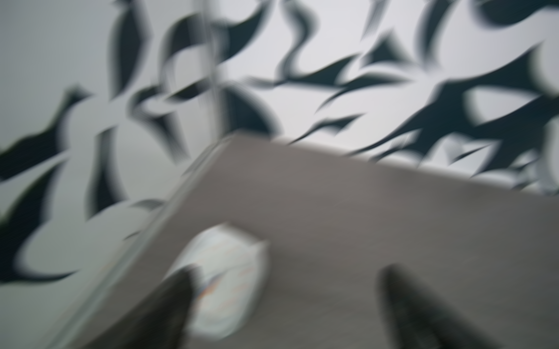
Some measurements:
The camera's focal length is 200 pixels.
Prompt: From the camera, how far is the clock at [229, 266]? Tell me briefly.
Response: Maybe 22.5 cm.

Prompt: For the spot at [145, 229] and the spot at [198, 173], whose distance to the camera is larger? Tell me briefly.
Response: The spot at [198, 173].

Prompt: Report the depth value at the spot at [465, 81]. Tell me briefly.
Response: 38.5 cm or so.

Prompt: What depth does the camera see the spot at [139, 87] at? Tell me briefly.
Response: I'd say 30.0 cm.

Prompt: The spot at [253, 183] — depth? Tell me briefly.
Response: 38.1 cm, roughly.

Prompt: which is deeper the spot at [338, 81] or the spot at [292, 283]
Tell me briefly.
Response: The spot at [338, 81] is more distant.

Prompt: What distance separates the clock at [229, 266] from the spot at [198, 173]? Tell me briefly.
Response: About 27.4 cm.

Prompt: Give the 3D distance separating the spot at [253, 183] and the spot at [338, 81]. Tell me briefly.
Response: Straight line: 27.7 cm.

